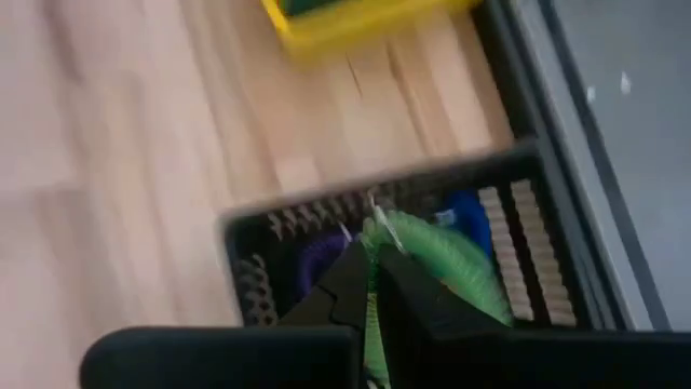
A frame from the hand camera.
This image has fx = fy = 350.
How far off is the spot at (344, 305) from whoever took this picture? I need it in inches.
2.6 in.

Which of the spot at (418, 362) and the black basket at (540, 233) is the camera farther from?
The black basket at (540, 233).

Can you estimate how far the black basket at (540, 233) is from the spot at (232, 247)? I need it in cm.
14.9 cm.

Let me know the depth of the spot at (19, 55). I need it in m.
0.176 m.

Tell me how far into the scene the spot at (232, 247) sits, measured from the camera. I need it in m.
0.155 m.

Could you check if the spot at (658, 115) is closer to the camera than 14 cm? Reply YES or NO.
NO.

